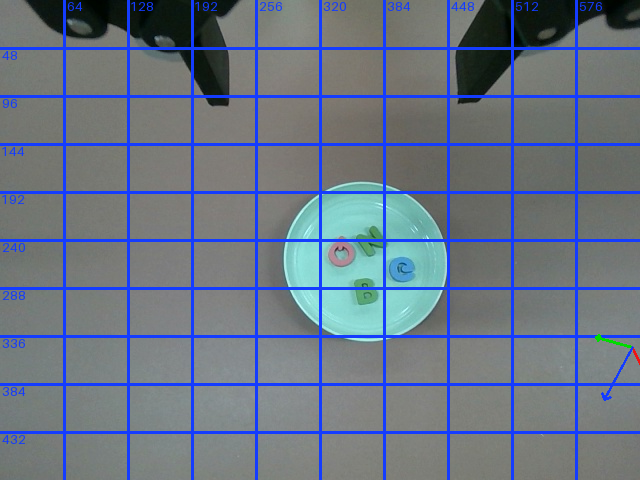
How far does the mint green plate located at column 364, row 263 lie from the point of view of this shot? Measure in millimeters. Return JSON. {"result_mm": 488}
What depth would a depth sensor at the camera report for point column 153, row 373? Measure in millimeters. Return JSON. {"result_mm": 452}
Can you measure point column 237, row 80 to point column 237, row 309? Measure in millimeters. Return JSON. {"result_mm": 334}
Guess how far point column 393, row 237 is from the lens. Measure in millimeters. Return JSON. {"result_mm": 498}
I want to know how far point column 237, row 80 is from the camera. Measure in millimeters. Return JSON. {"result_mm": 568}
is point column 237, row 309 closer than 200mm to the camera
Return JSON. {"result": false}
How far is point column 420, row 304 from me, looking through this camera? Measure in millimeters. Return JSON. {"result_mm": 466}
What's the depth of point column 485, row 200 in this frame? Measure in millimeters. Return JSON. {"result_mm": 517}
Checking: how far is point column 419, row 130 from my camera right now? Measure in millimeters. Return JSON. {"result_mm": 547}
